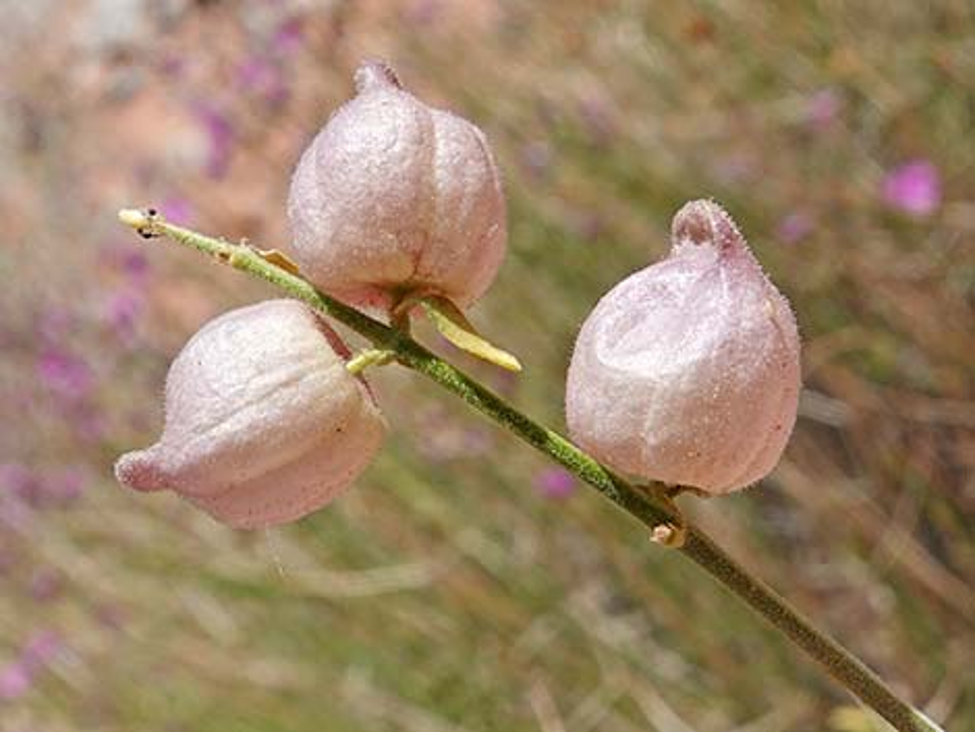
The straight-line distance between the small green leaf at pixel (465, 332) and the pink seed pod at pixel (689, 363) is 0.013m.
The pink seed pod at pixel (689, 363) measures 0.011m across.
